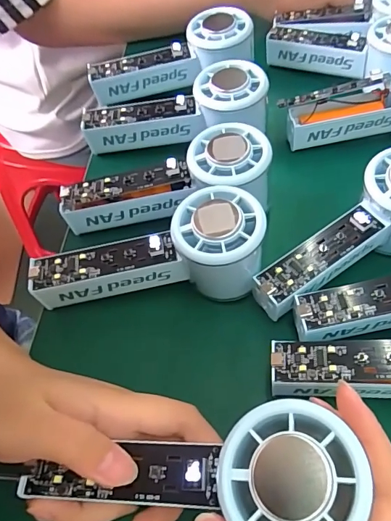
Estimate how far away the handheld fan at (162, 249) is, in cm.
27.6
